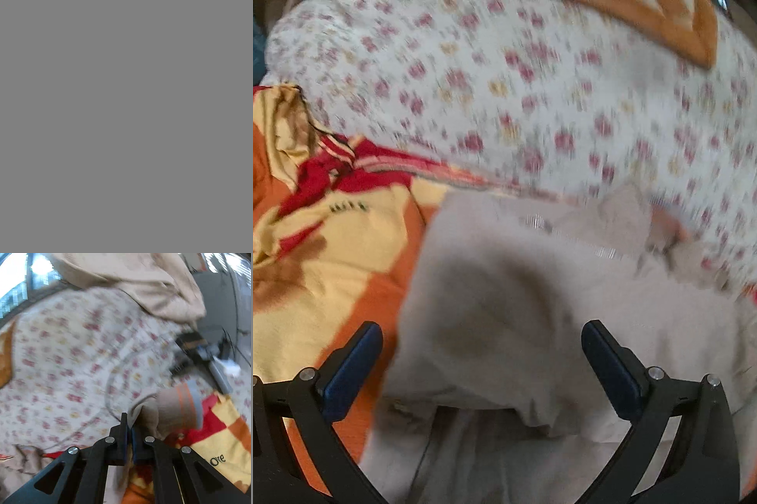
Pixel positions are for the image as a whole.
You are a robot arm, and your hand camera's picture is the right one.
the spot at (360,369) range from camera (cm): 7.6
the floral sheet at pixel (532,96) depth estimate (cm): 25.0
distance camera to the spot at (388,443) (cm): 8.0
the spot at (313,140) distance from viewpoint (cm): 24.9
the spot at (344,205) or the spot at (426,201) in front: spot at (344,205)
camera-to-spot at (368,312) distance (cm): 14.0
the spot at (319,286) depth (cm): 13.6
